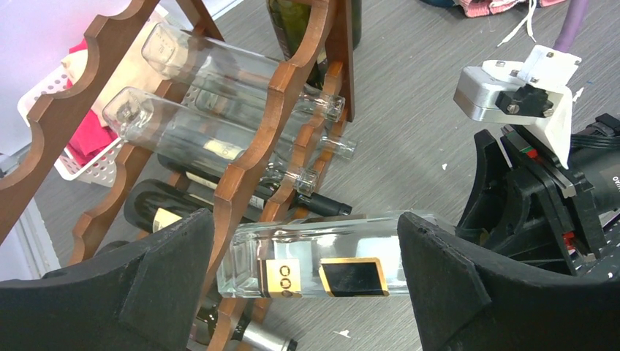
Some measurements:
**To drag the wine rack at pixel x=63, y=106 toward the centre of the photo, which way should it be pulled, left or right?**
Right.

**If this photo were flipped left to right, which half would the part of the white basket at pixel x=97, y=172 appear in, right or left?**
Right.

